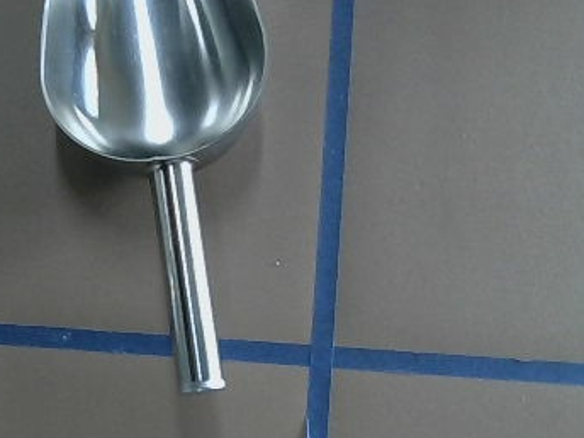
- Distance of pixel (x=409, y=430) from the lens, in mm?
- That's 355 mm.
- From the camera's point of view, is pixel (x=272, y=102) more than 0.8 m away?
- No.
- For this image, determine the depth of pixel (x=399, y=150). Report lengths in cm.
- 37.5 cm.
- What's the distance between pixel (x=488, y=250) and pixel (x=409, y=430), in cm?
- Looks like 8.9 cm.
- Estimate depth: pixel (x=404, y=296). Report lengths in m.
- It's about 0.364 m away.
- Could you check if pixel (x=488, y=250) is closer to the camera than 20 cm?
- No.
